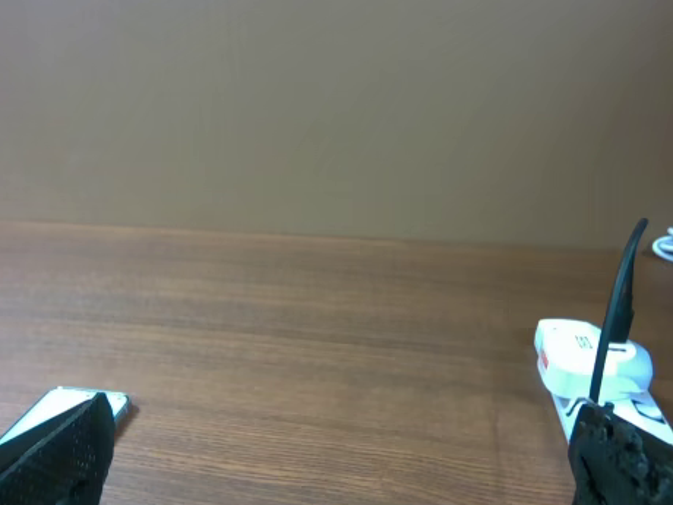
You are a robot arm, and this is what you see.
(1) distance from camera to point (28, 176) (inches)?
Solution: roughly 26.6 inches
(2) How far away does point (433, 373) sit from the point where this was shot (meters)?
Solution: roughly 0.394 meters
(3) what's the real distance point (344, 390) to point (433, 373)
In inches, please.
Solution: roughly 3.0 inches
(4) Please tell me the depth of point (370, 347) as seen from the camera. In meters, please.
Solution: roughly 0.427 meters
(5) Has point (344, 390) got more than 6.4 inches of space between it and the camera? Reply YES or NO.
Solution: YES
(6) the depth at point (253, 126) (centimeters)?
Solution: roughly 60.2 centimeters
